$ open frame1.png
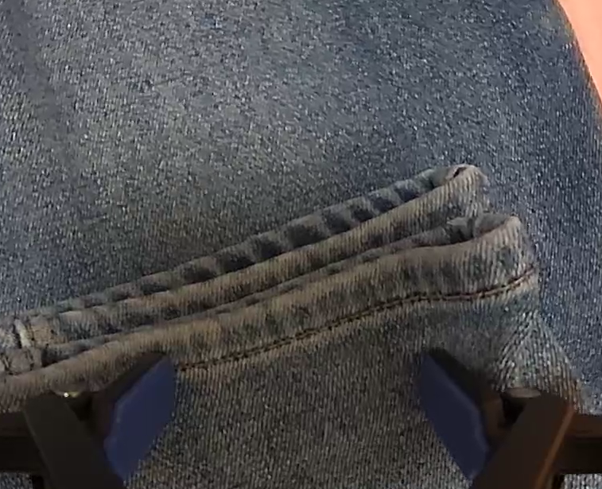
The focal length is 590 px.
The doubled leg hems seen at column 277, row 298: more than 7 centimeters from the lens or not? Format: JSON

{"answer": true}

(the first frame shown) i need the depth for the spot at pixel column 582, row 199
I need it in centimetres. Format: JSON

{"answer_cm": 17.2}

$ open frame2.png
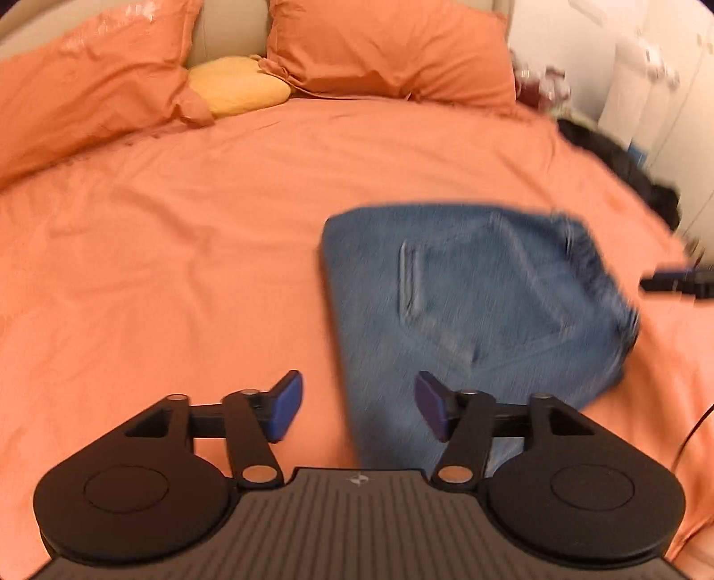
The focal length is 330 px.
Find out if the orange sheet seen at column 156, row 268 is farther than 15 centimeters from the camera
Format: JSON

{"answer": true}

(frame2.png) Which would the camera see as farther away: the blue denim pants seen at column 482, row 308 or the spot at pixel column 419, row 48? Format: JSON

{"answer": "spot at pixel column 419, row 48"}

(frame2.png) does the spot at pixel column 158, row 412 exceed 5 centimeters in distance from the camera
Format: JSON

{"answer": true}

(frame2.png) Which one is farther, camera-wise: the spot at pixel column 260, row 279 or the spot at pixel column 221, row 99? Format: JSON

{"answer": "spot at pixel column 221, row 99"}

